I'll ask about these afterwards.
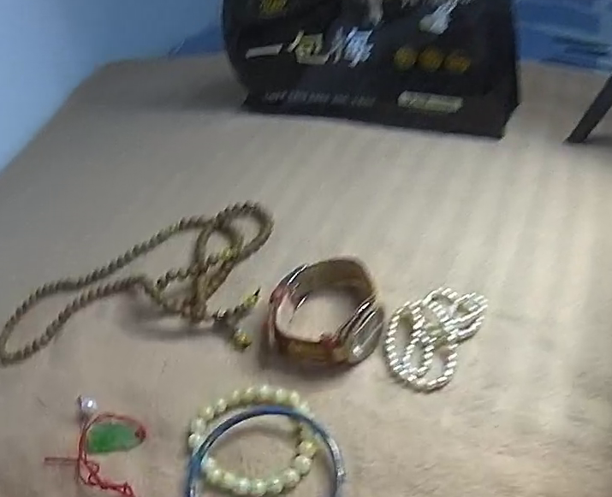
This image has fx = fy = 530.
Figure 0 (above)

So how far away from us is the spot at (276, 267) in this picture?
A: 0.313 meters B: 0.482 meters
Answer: A
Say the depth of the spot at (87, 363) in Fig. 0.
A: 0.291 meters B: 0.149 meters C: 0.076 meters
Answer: A
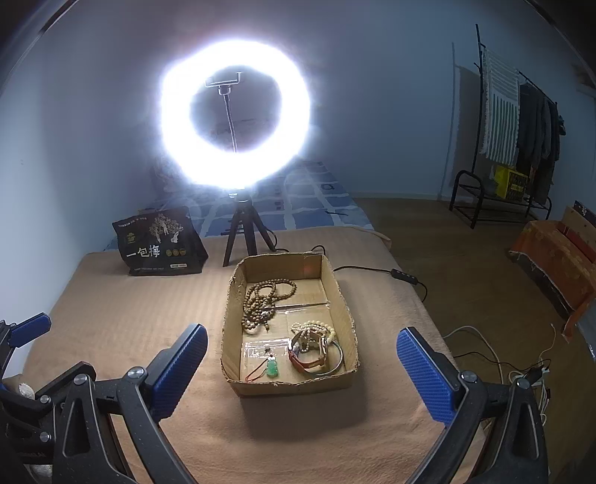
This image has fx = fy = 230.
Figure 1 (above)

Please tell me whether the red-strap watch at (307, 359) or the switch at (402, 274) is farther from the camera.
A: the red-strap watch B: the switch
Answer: B
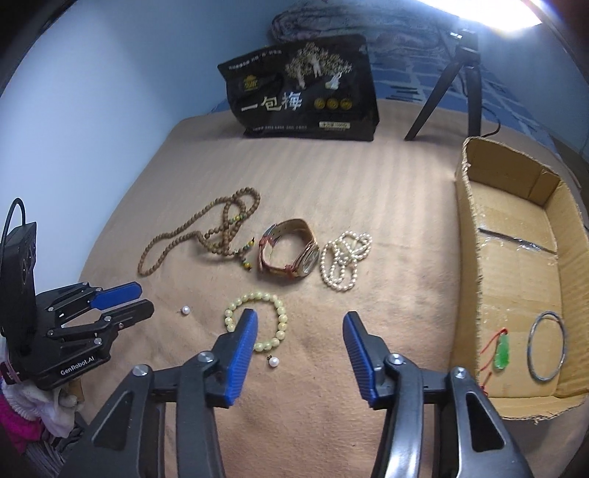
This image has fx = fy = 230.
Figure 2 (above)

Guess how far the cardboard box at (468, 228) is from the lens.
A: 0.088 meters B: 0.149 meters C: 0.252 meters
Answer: B
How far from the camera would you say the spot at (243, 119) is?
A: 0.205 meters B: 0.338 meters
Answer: B
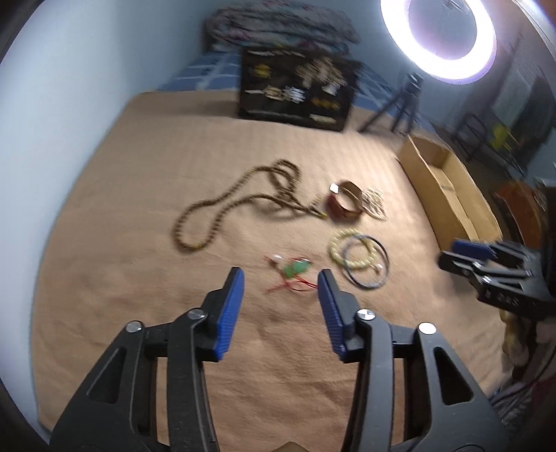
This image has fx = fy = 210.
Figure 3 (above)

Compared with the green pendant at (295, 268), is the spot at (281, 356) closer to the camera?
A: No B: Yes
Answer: B
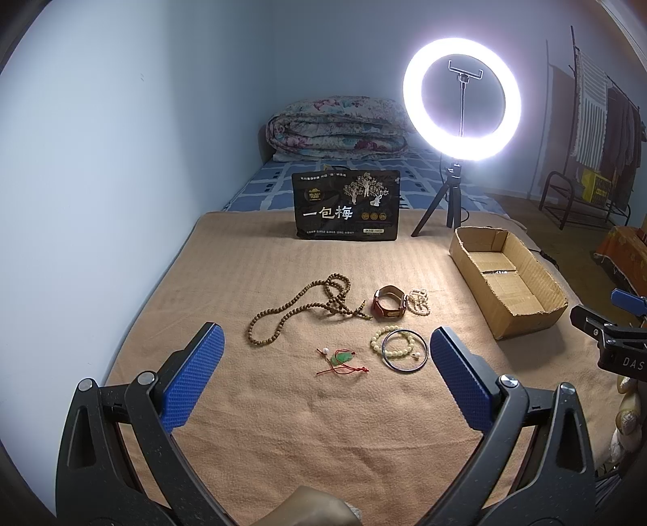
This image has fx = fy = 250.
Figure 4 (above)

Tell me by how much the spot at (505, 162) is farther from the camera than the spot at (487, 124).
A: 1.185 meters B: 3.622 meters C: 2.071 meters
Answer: A
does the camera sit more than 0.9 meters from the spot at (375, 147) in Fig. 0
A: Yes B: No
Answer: B
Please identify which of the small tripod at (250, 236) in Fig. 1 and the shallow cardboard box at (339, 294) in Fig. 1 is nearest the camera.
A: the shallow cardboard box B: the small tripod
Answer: A
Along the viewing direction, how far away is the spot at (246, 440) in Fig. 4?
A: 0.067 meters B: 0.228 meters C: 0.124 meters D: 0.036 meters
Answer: B
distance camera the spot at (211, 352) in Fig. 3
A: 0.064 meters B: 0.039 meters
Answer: A
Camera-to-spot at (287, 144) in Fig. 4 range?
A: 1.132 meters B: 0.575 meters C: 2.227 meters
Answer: A
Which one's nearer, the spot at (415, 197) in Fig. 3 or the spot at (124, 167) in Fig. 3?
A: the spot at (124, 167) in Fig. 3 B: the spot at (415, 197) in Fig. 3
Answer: A
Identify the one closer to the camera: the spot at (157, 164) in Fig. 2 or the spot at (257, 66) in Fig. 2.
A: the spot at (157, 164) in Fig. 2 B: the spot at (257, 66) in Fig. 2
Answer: B
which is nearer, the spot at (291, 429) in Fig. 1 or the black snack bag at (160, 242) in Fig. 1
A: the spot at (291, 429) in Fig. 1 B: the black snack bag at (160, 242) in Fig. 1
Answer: A
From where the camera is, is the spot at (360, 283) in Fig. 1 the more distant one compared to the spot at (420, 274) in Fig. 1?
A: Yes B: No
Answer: B
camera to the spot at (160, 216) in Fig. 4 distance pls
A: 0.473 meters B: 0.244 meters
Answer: A
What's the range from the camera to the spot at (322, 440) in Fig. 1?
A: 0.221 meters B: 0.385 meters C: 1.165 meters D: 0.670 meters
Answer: A
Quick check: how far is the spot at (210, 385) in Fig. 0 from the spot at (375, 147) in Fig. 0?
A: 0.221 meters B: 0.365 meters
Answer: A
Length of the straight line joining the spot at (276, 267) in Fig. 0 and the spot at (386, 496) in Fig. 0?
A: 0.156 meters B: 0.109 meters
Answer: A
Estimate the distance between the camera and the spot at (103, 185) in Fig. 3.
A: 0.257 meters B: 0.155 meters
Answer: A
